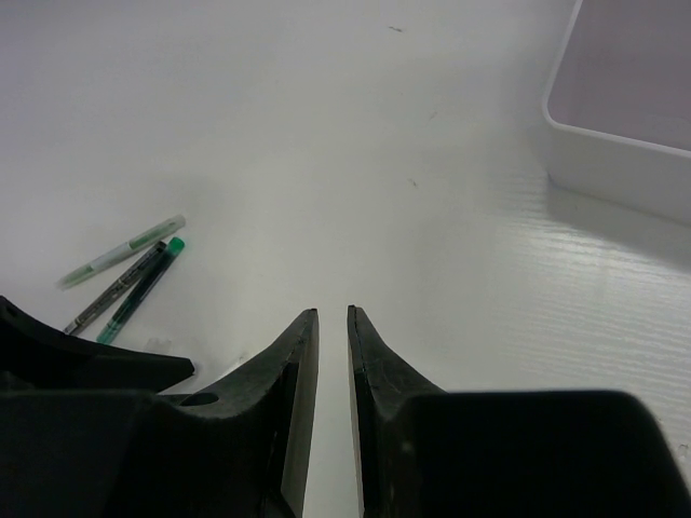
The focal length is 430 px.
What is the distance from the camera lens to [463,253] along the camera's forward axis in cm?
23.2

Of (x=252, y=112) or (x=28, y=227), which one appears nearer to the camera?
(x=252, y=112)

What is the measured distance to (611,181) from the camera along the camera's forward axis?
0.18 meters

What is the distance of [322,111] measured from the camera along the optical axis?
290 millimetres

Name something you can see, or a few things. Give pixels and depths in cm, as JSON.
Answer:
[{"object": "pale green highlighter", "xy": [124, 250], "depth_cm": 34.4}]

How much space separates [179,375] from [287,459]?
0.23 m

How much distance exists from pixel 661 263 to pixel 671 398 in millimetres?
59

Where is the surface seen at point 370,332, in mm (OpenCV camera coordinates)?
(6, 19, 116)

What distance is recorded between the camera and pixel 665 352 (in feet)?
0.61

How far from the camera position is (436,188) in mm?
245

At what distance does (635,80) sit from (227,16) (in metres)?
0.30

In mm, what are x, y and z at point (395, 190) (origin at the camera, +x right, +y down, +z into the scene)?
(29, -43, 256)

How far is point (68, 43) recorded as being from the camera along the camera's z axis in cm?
45.1

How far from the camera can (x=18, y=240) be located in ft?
1.40

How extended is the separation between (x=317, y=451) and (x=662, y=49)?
0.27 m

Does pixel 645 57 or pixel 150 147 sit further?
pixel 150 147

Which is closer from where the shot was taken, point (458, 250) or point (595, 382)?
point (595, 382)

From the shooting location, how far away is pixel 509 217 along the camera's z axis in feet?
0.74
